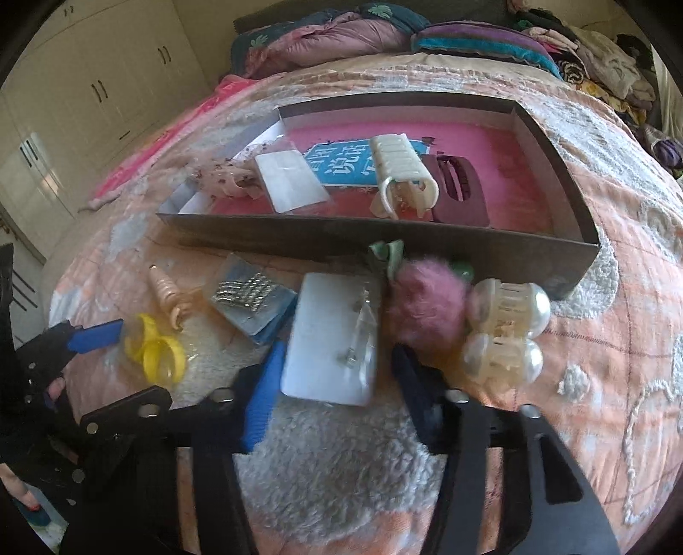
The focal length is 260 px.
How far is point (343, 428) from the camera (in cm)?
10.0
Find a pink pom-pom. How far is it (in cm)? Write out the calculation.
Pixel: (427, 299)
Endpoints: (423, 349), (432, 259)
Apparent size = sqrt((432 - 423)**2 + (349 - 259)**2) = 90 px
Actual size ~ 3.5 cm
Distance from the camera = focal length * actual size / apparent size = 260 * 3.5 / 90 = 10.1 cm
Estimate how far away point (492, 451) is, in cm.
7.8
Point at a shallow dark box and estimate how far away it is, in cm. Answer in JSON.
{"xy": [553, 263], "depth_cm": 8.7}
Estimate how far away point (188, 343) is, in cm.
14.2
